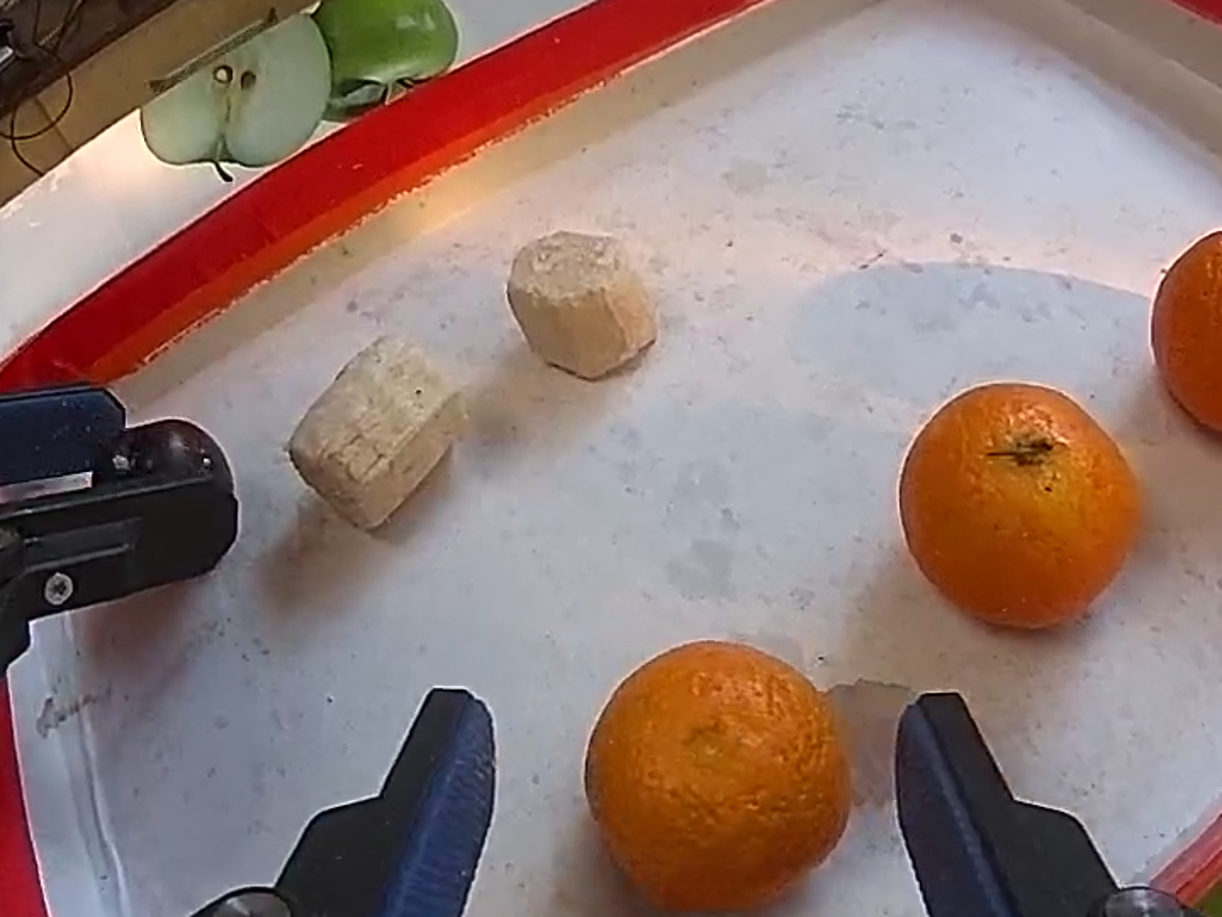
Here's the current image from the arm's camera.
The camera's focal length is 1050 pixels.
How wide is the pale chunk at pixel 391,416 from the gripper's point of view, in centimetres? Around 3.0cm.
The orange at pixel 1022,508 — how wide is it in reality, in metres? Around 0.035m.
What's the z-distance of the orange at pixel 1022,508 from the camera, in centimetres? Around 13.5cm.
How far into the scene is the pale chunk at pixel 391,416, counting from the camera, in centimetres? Around 17.2cm.
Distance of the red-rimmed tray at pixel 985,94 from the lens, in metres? Around 0.228m.
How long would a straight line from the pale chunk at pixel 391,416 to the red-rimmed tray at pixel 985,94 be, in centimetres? Around 15.3cm.
